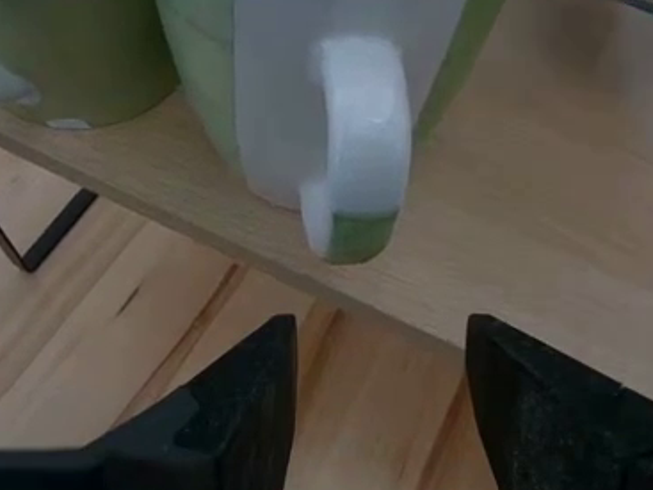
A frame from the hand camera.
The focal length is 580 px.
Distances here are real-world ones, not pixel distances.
Kindly provide the distance between the spot at pixel (280, 383) and the spot at pixel (502, 214). -> ~14.1 cm
From where the camera is, is the spot at pixel (112, 403) the more distant one compared to the green mug located at (360, 79)? Answer yes or no. -> Yes.
Tell me the distance between the camera and the spot at pixel (260, 2). -> The spot at pixel (260, 2) sits about 10.8 cm away.
How far away from the viewer does the spot at pixel (221, 223) sit? -> It's 19.2 cm away.
The spot at pixel (641, 77) — depth? -> 24.6 cm or so.
Quick check: how far is the green mug located at (360, 79) from the spot at pixel (75, 25)? -> Roughly 10.0 cm in a straight line.
Estimate how far from the lens the spot at pixel (75, 25) is. -> I'd estimate 16.4 cm.
distance from camera to the spot at pixel (502, 214)? -> About 20.4 cm from the camera.
